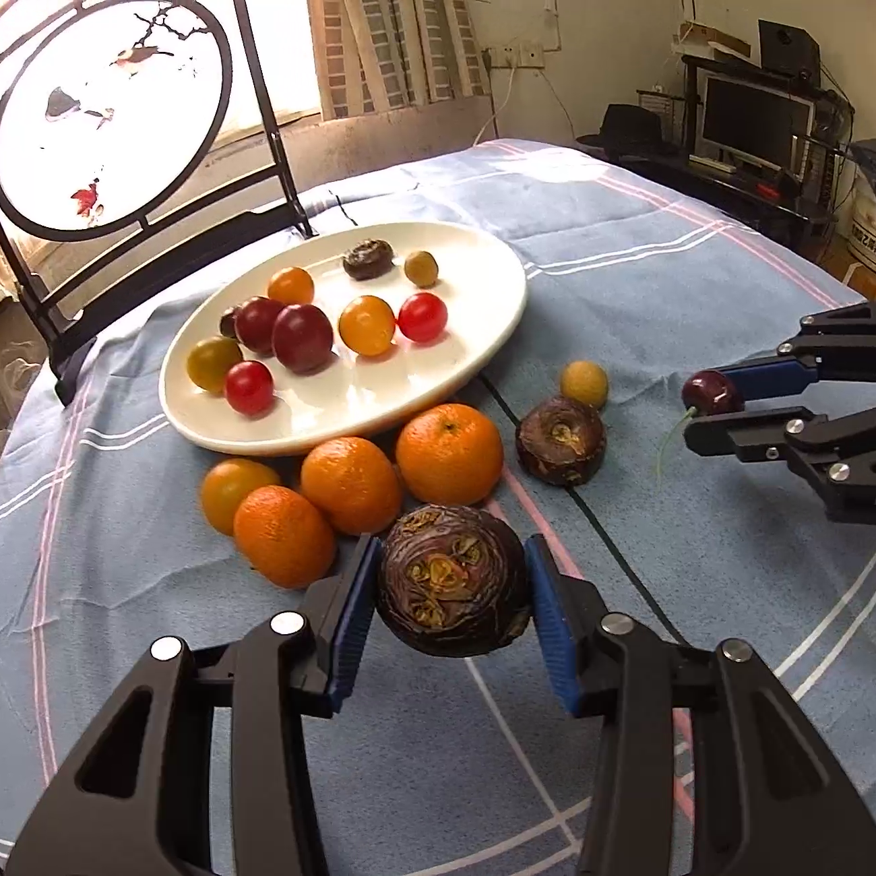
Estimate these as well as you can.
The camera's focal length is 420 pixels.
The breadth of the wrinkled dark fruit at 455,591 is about 39 millimetres.
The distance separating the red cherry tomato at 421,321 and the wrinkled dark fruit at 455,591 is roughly 175 millimetres.
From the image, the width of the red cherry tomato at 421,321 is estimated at 30 millimetres.
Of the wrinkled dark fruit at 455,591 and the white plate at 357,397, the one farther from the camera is the white plate.
